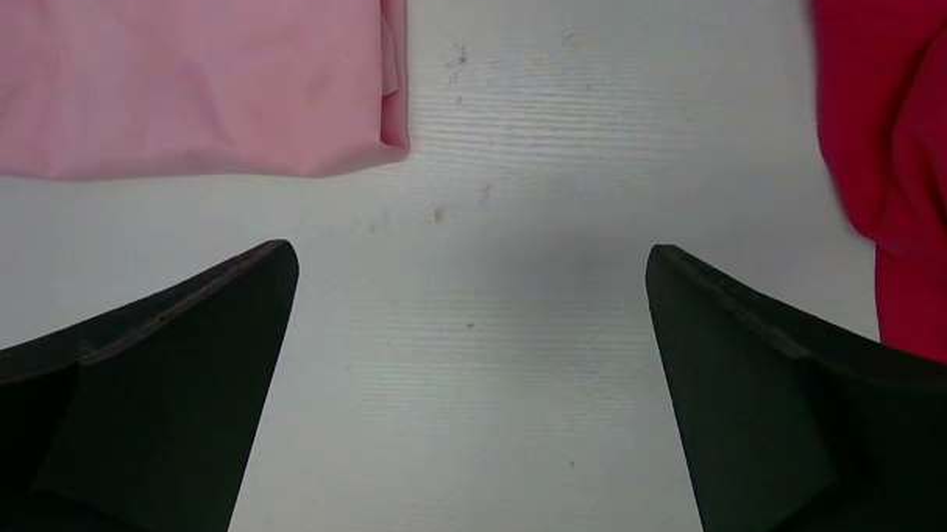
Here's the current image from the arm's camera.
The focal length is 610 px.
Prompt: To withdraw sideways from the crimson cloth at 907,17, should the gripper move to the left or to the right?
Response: left

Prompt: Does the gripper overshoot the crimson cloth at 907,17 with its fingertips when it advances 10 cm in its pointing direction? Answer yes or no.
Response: no

